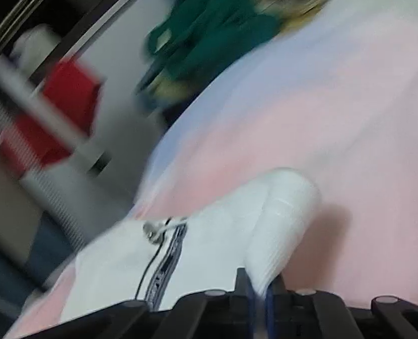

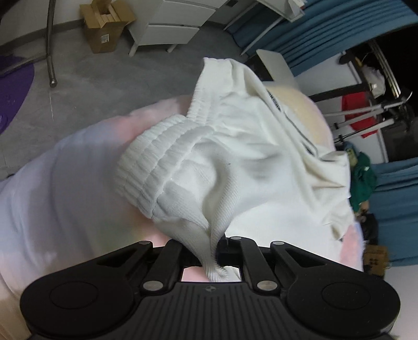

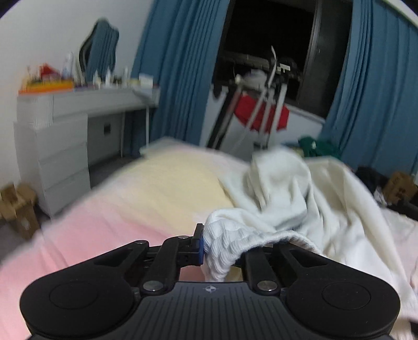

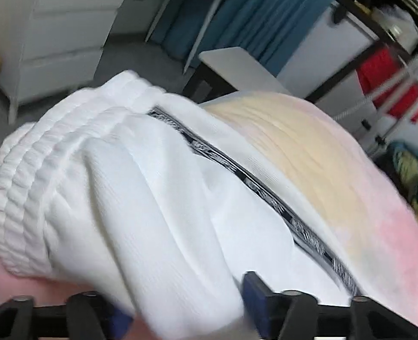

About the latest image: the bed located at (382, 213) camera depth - 54.6cm
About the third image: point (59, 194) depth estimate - 88.4cm
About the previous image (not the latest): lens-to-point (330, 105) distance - 154.7cm
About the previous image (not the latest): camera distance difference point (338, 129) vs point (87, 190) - 29.1cm
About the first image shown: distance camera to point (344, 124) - 26.1cm
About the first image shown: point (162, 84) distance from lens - 129.5cm
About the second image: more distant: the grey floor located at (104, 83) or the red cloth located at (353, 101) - the red cloth
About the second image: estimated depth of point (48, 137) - 62.7cm
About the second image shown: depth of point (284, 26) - 127.0cm
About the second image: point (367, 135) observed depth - 111.5cm
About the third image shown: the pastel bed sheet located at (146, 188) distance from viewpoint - 37.5cm
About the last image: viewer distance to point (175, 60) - 200.4cm
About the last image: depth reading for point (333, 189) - 48.3cm
